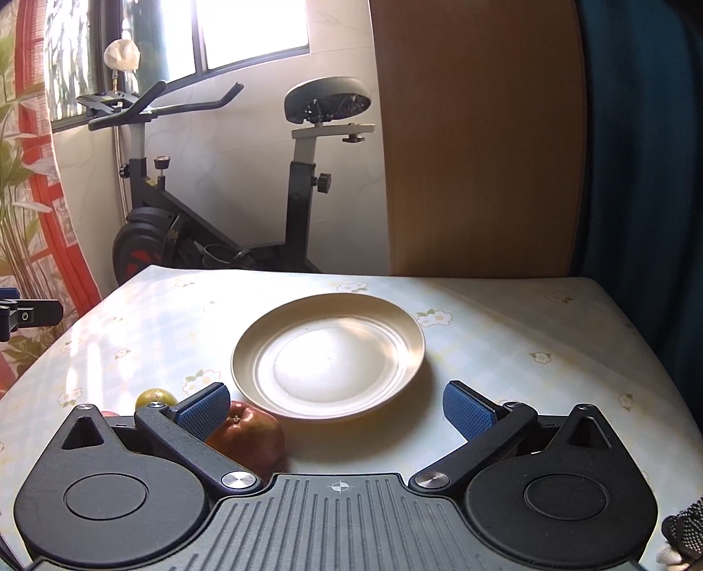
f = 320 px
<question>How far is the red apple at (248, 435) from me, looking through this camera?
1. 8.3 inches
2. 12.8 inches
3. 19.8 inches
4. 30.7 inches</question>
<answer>1</answer>
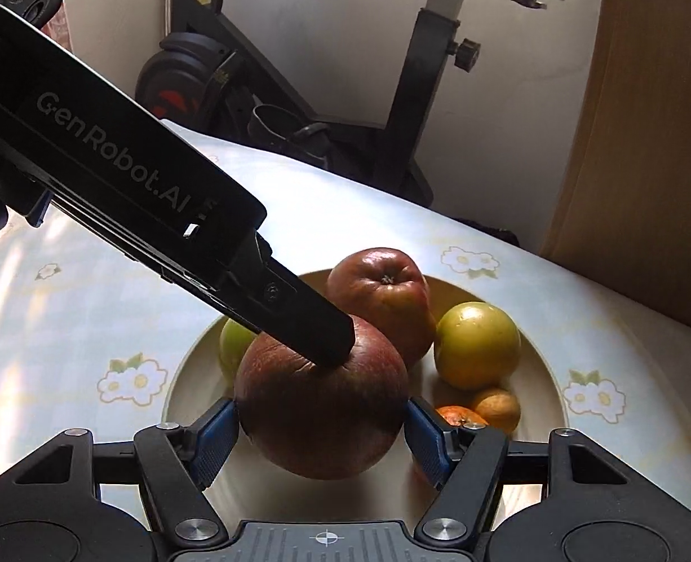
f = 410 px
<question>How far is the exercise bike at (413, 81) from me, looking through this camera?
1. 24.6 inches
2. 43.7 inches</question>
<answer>1</answer>
